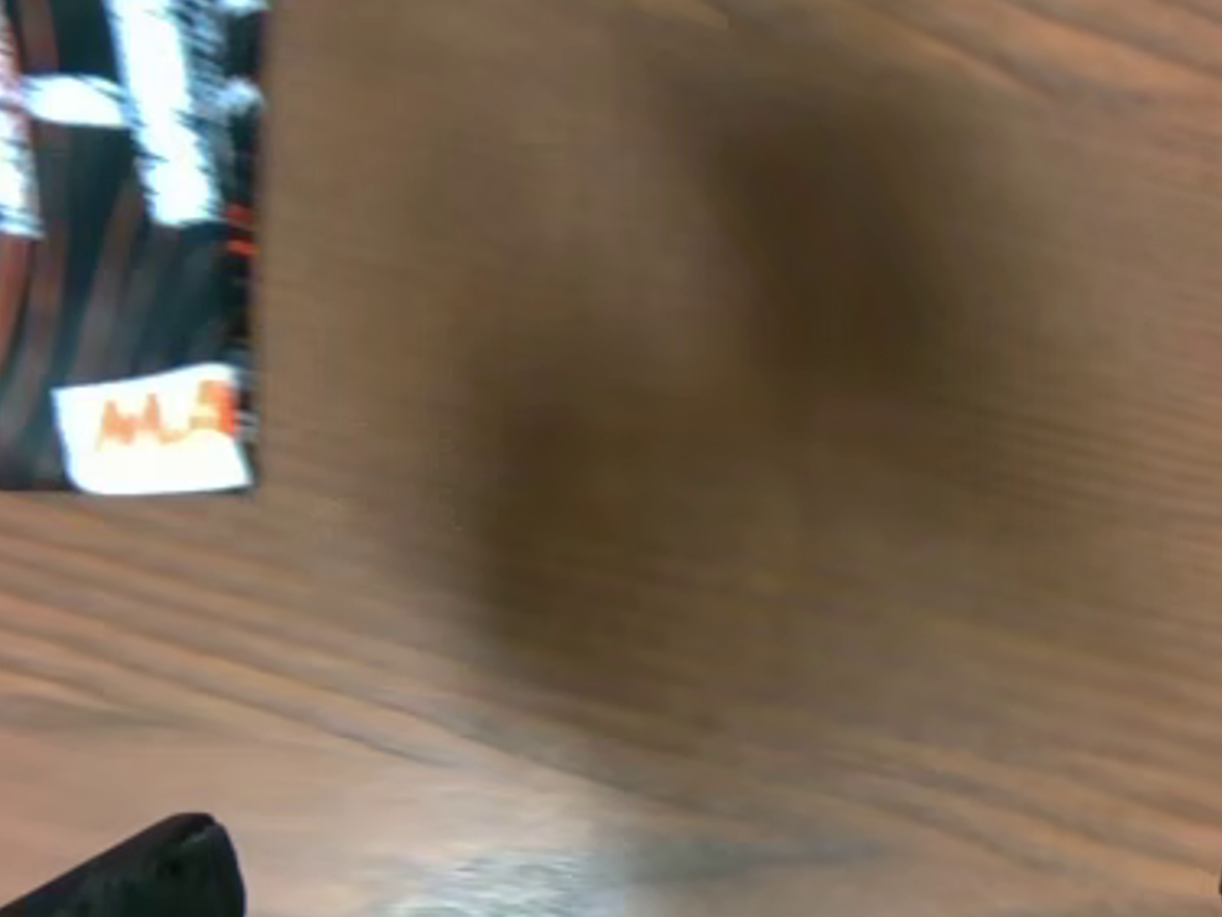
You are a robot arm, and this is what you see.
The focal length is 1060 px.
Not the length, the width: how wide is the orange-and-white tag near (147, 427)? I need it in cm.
2.3 cm
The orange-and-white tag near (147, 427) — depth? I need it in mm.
214 mm
